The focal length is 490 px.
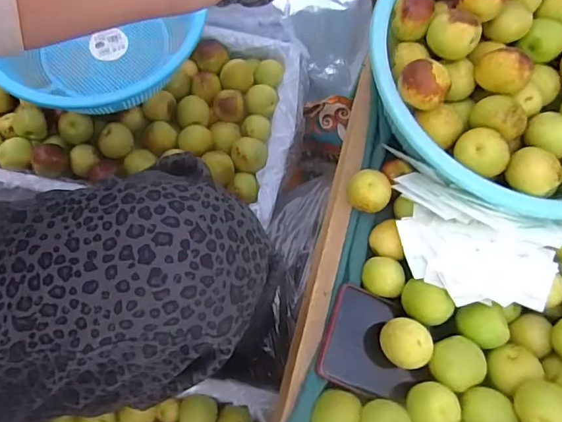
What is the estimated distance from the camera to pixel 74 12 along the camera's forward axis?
30.3cm

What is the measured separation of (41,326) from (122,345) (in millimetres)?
52

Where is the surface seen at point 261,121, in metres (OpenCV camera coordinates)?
(-0.028, -0.118, 0.629)

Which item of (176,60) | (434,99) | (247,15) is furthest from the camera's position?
(247,15)

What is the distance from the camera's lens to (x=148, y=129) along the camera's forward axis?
604 millimetres

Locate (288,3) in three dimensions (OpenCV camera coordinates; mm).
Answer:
(9, -277, 630)

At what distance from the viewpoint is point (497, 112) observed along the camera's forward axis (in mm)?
394

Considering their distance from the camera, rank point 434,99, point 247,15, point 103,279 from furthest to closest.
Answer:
1. point 247,15
2. point 434,99
3. point 103,279

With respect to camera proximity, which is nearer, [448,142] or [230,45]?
[448,142]

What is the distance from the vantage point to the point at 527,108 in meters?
0.420

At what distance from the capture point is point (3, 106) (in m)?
0.598

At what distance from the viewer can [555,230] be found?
0.400 meters

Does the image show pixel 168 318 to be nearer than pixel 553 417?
Yes

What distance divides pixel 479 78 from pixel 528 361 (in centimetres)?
22.0

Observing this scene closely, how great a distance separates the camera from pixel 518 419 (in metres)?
0.371

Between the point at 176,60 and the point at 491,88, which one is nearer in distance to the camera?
the point at 491,88

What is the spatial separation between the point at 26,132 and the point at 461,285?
1.664 feet

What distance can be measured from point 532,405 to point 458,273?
0.096 m

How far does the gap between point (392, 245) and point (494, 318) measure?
91 mm

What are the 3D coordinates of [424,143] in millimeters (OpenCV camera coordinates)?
(113, -56, 399)

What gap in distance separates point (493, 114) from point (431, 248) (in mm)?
116

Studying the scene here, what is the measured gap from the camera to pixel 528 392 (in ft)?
1.215

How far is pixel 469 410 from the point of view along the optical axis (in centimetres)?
37.8
